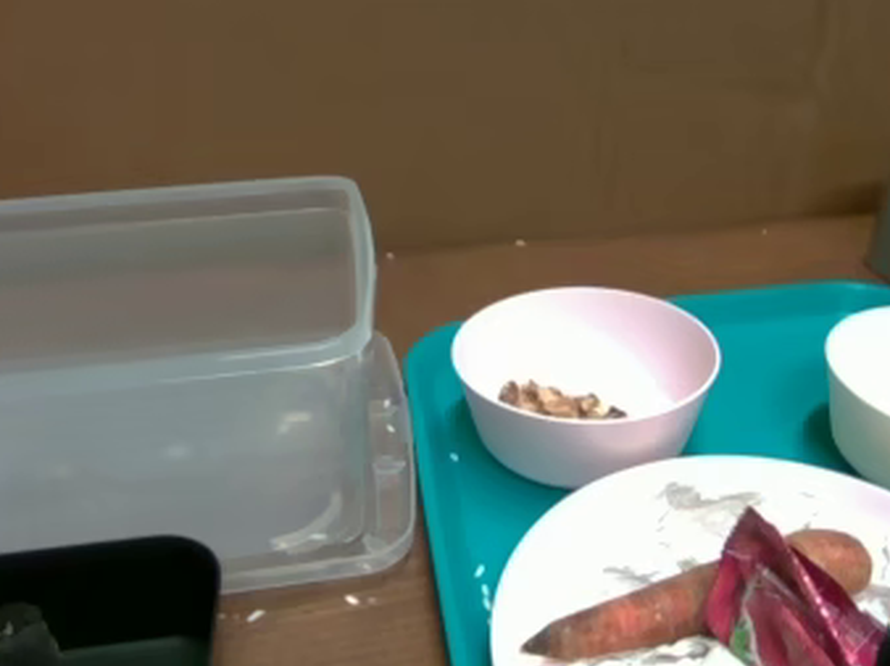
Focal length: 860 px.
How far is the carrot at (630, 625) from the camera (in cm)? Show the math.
Physical size ≈ 5.7 cm
Edges: (547, 657), (705, 598)
Apparent size = √((705 − 547)² + (657 − 598)²) = 169 px
Depth = focal length × physical size / apparent size = 860 × 5.7 / 169 = 29.0 cm
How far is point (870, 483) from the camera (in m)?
0.362
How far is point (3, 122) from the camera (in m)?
0.542
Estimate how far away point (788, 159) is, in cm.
62.1
